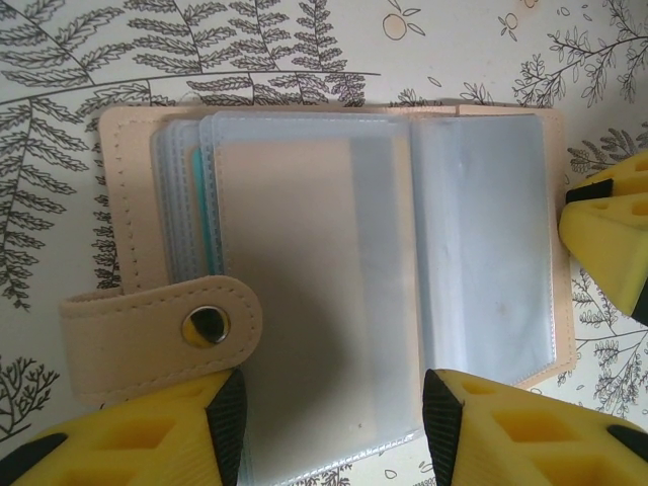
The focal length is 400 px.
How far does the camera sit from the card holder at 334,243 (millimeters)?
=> 107 millimeters
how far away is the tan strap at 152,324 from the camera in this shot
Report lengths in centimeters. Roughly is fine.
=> 8 centimeters
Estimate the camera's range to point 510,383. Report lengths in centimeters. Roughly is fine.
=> 15 centimeters
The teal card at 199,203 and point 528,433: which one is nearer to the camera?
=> point 528,433
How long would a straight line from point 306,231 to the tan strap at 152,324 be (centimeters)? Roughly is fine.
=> 4 centimeters
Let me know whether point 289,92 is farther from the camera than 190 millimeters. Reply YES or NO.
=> NO
